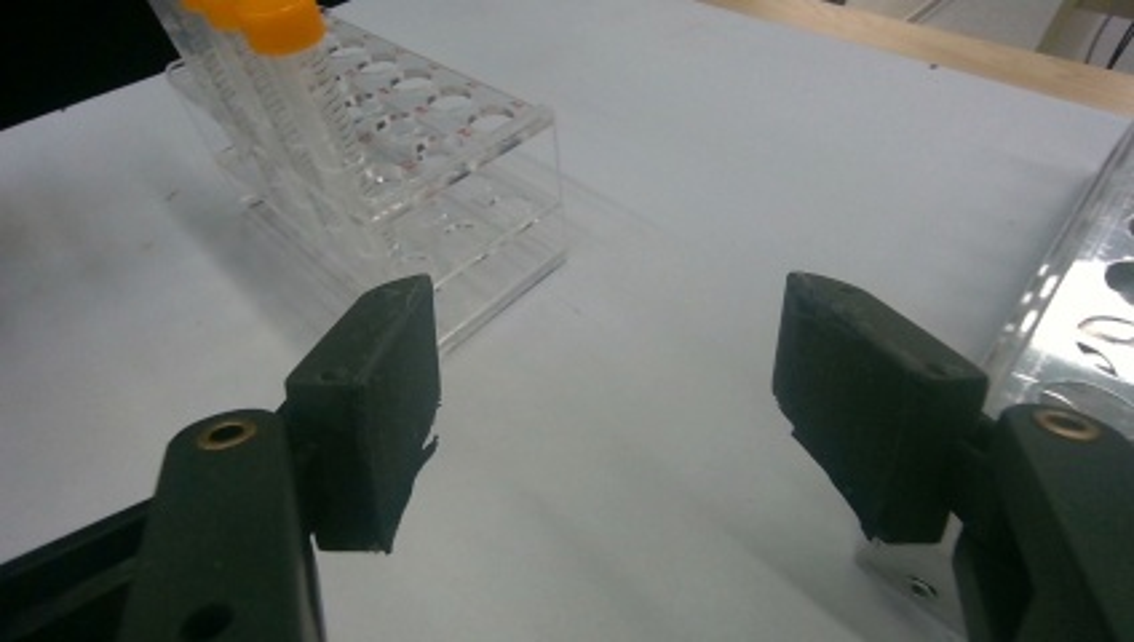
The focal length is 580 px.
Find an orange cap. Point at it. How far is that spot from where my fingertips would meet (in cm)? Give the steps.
Where the fingertips would meet: at (612, 354), depth ≈ 11.2 cm
Orange cap: at (268, 33), depth ≈ 15.3 cm
Ahead = object depth − fingertip depth = 15.3 − 11.2 = 4.1 cm
Right of the fingertips ≈ -8.8 cm
Down from the fingertips ≈ -8.3 cm
Total distance = √(ahead² + right² + down²) = √(4.1² + (-8.8)² + (-8.3)²) = 12.8 cm
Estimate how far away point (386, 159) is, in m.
0.20
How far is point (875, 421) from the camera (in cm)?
7.8
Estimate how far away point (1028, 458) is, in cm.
6.0
